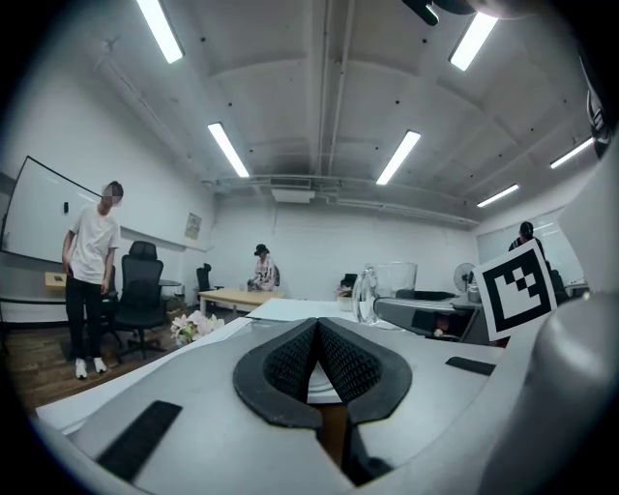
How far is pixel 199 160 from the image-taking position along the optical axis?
7.576 ft

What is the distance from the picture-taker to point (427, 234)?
367.1cm

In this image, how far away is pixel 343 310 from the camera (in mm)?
443

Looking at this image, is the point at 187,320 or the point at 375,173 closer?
the point at 187,320

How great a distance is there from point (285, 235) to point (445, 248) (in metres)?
4.778

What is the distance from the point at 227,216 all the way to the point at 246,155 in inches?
68.64

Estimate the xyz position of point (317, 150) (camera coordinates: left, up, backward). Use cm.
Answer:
(-10.2, 190.0, -257.8)

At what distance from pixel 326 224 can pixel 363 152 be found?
191.0 cm

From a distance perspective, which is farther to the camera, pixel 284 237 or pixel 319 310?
pixel 284 237

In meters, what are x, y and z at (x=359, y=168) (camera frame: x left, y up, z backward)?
(-1.147, 1.912, -3.251)

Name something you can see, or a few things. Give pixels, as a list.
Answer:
- cup (392, 289)

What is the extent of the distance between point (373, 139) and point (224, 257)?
4.383 metres

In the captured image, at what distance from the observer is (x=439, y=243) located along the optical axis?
3.626 metres

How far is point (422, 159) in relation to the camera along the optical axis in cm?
265.1

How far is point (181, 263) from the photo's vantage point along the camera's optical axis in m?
2.646

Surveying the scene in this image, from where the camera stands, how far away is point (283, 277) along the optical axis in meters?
3.428

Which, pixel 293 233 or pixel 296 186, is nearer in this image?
pixel 296 186

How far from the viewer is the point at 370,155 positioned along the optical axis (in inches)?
110.57
